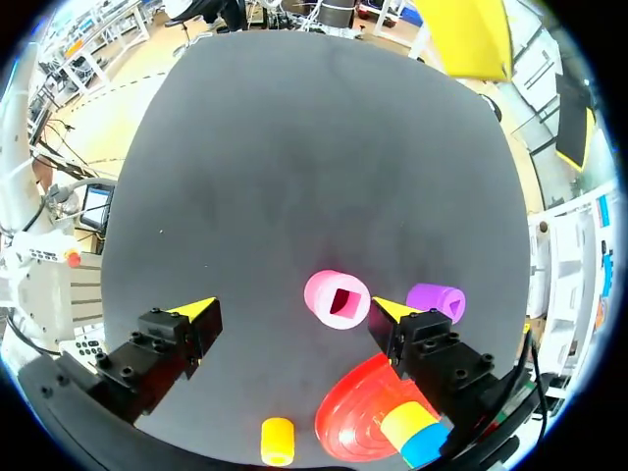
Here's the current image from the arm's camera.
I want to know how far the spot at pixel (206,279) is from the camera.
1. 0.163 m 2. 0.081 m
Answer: 1
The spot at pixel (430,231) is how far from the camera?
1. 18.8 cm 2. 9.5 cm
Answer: 1
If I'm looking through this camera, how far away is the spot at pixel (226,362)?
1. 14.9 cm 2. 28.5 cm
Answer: 1
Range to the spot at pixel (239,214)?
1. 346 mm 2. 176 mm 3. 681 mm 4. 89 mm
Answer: 2
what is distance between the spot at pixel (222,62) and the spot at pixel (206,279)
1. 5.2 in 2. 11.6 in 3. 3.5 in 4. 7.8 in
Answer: 2
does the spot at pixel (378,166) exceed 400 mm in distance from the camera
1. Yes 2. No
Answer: 2
